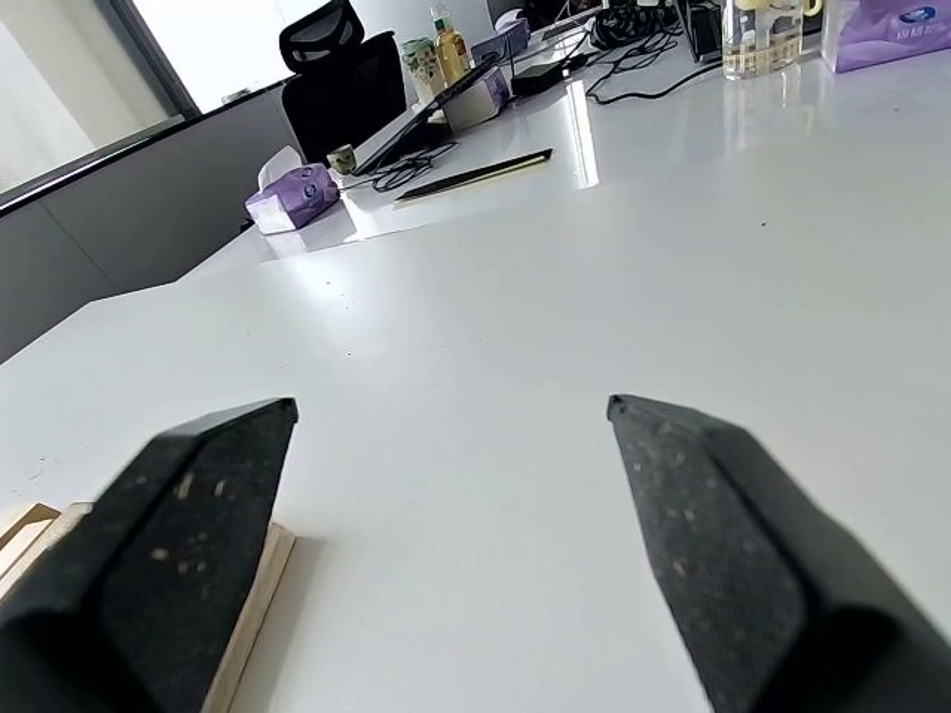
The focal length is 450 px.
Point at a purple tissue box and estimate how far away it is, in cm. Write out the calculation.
Location: (305, 192)
Edge pixels: (257, 223), (329, 177)
Size in the image = sqrt((329 - 257)^2 + (223 - 177)^2) = 85 px
True size ≈ 14.2 cm
Depth = focal length * true size / size in the image = 450 * 14.2 / 85 = 75.2 cm
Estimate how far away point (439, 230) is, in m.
0.479
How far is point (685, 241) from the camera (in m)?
0.298
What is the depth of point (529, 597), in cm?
16.4
